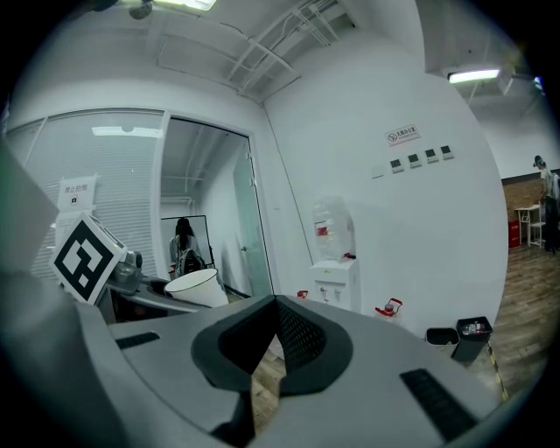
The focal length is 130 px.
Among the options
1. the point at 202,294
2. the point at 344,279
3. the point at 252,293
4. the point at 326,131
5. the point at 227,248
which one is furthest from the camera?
the point at 227,248

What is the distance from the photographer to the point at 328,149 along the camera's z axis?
1.051 m

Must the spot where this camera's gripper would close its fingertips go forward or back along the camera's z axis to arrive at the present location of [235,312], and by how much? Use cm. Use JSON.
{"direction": "back", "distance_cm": 3.1}

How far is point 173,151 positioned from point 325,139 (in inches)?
118.36

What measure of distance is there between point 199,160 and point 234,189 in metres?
1.652

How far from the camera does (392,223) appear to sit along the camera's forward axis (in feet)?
2.551

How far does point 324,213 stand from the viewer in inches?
35.68

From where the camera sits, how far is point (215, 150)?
2.536 metres

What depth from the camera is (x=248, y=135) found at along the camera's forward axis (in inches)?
52.43

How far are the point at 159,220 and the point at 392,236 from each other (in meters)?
1.618

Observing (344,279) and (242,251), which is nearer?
(344,279)

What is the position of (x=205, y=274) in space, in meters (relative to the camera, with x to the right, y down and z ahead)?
(-0.109, 0.070, 0.172)

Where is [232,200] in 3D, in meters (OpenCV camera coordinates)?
(-0.811, -0.435, 2.168)

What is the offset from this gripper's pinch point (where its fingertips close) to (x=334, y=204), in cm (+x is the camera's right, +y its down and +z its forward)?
(38.9, -20.6, 76.8)

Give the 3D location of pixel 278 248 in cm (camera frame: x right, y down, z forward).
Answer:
(-1.1, 24.0, 137.8)

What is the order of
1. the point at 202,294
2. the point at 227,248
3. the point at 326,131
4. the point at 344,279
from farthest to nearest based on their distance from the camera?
1. the point at 227,248
2. the point at 326,131
3. the point at 344,279
4. the point at 202,294

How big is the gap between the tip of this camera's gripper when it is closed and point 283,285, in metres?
1.370

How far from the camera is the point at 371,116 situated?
750 millimetres

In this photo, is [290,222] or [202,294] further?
[290,222]

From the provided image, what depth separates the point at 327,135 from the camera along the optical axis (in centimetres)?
103.3

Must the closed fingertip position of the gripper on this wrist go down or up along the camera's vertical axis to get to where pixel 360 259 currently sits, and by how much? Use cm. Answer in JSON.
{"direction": "down", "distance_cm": 21.4}

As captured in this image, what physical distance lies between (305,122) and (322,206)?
0.980 metres

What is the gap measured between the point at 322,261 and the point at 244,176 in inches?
62.31

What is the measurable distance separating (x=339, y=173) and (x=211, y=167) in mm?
3028

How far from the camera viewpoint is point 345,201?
101.4 cm

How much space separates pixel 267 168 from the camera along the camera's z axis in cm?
143.1

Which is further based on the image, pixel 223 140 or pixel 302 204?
pixel 223 140
